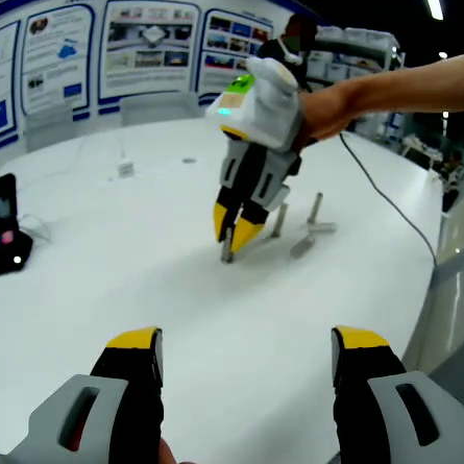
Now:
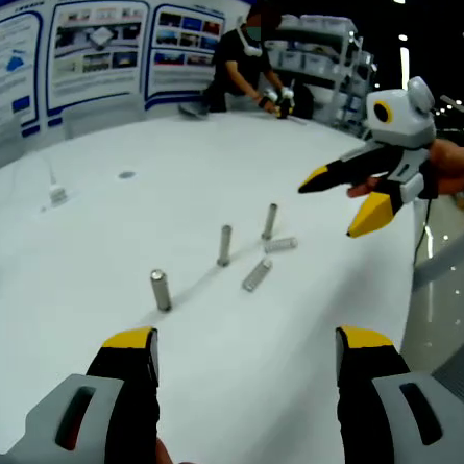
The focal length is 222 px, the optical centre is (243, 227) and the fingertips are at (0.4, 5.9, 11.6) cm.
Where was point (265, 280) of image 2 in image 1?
[308, 252]
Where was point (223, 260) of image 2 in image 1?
[276, 232]
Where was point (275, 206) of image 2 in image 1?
[321, 195]
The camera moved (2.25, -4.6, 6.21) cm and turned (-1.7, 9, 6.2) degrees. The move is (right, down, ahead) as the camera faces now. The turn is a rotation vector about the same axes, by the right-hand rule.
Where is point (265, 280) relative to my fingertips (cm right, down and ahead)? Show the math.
In image 1: (308, 252)
Lens distortion: small
Corrected for the turn = (308, 252) rotated by (1.7, -9, -6.2) degrees = (273, 240)
Disparity in y = 240 - 280 = -40 px
Pixels from centre = 240 - 227 = 13 px
Depth = (focal length · move down - pixels from centre · move ahead) / disparity = (222 · (-4.6) - 13 · 6.21) / (-40) = (-1021.2 - 80.73) / (-40) = -1101.93 / (-40) = 27.5 cm
Right of the camera ≈ 2.8 cm
Down from the camera ≈ 6.8 cm
Offset = (right, down, depth) - fingertips = (2.8, 6.8, 27.5) - (0.4, 5.9, 11.6) = (2.4, 0.9, 15.9) cm
If I closed now, would that point be between the fingertips? no
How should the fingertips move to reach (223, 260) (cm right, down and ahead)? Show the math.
In image 1: (276, 232)
Lens distortion: small
Corrected for the turn = (276, 232) rotated by (1.7, -9, -6.2) degrees = (241, 224)
Disparity in y = 224 - 260 = -36 px
Pixels from centre = 224 - 227 = -3 px
Depth = (focal length · move down - pixels from centre · move ahead) / disparity = (222 · (-4.6) - (-3) · 6.21) / (-36) = (-1021.2 - (-18.63)) / (-36) = -1002.57 / (-36) = 27.8 cm
Right of the camera = (x - centre x) · depth / focal length = (223 - 243) · 27.8 / 222 = -2.5 cm
Down from the camera = (y - centre y) · depth / focal length = (260 - 227) · 27.8 / 222 = 4.1 cm
Offset = (right, down, depth) - fingertips = (-2.5, 4.1, 27.8) - (0.4, 5.9, 11.6) = (-2.9, -1.8, 16.2) cm
If I closed now, would that point be between the fingertips? no
